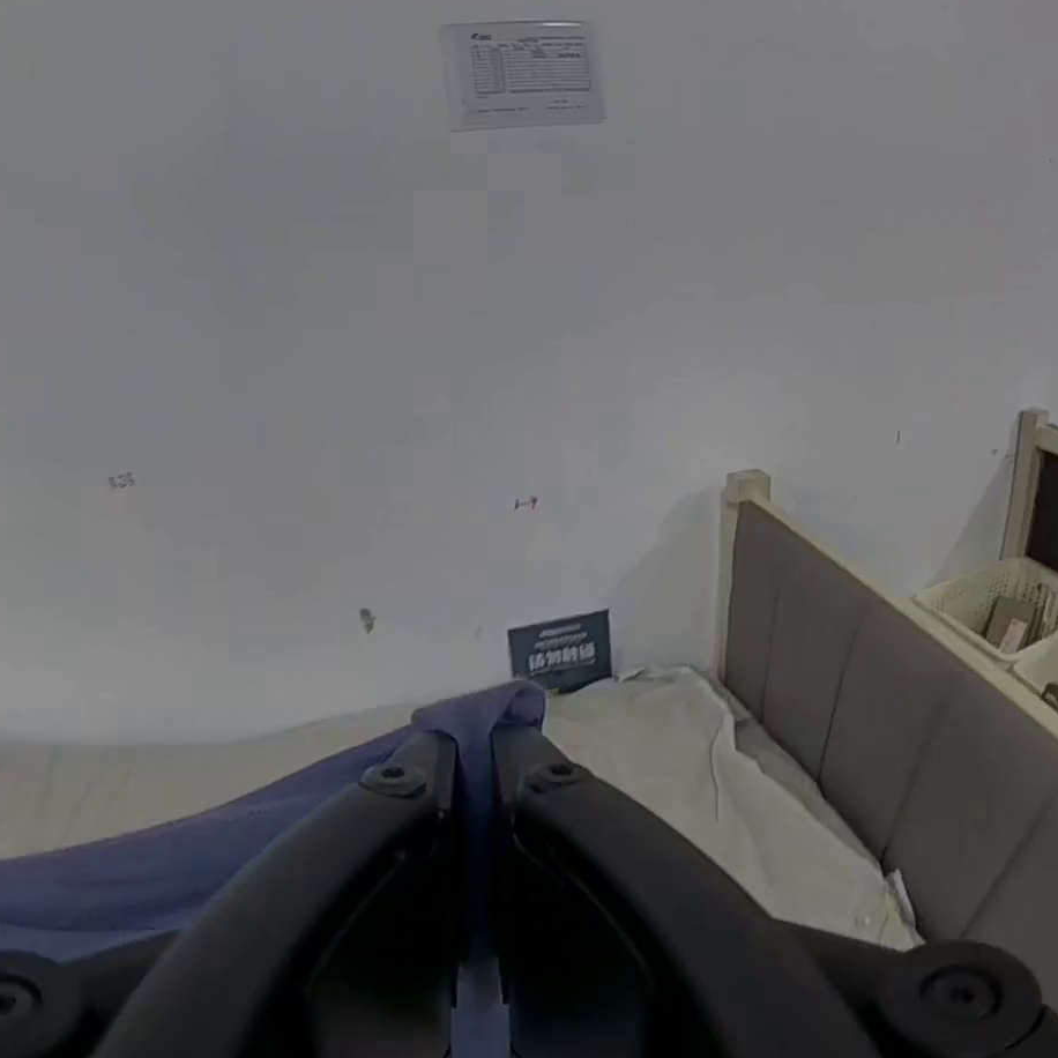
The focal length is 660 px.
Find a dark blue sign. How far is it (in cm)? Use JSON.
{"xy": [560, 655], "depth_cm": 108.3}
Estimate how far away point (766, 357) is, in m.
1.004
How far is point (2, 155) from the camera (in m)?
0.726
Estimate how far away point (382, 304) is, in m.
0.888
